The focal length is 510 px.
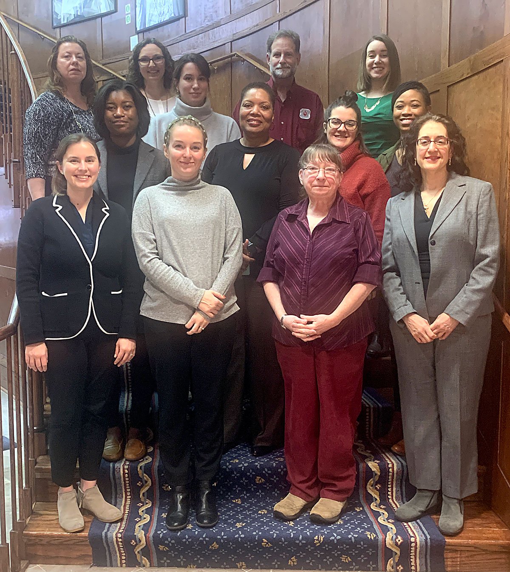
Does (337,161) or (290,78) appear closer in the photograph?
(337,161)

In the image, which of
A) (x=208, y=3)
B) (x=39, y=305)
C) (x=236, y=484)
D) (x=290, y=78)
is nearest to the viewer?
(x=39, y=305)

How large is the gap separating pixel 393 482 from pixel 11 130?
296cm

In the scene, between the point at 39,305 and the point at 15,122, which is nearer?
the point at 39,305

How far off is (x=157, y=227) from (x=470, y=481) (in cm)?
148

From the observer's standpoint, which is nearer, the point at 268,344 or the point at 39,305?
the point at 39,305

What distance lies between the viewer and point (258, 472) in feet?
6.78

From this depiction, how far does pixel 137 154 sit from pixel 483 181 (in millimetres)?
1343

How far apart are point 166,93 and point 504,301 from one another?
1.86m

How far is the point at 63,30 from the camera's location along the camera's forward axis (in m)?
3.51

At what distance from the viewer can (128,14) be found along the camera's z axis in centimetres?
329

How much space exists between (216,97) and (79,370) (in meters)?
2.39

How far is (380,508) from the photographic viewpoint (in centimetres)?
198

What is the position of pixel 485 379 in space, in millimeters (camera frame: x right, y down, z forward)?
(957, 388, 2100)

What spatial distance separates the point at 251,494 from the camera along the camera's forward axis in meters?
2.06

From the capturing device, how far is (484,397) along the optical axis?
6.91ft

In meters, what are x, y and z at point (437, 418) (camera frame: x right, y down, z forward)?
(0.69, 0.50, 1.89)

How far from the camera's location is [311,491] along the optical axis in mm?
1931

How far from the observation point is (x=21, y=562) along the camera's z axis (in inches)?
76.5

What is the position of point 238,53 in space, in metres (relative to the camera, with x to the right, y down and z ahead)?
(-0.11, -1.52, 3.31)

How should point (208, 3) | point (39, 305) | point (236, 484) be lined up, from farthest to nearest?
point (208, 3), point (236, 484), point (39, 305)

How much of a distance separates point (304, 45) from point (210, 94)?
734 millimetres

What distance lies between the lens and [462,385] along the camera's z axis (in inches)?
72.2
